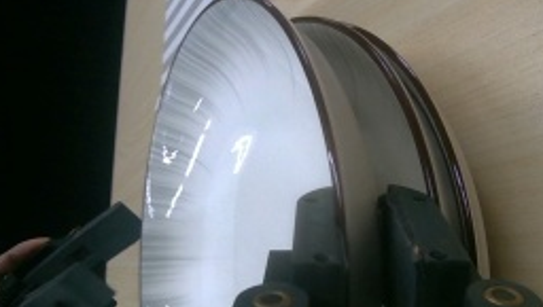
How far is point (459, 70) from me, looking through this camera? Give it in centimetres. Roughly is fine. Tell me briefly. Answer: That's 15 centimetres.
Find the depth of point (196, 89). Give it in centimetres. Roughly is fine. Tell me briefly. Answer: 23 centimetres or so.
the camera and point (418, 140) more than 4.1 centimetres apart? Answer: yes
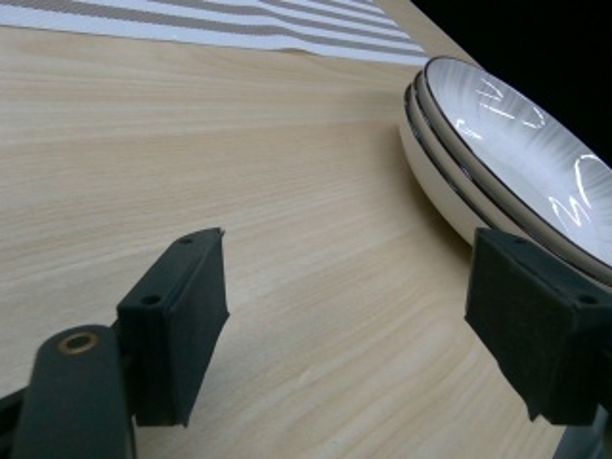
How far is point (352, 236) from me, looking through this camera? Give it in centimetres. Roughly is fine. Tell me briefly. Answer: That's 19 centimetres.
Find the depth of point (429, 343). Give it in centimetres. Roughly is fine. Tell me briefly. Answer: 17 centimetres or so.
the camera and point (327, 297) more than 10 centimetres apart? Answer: yes
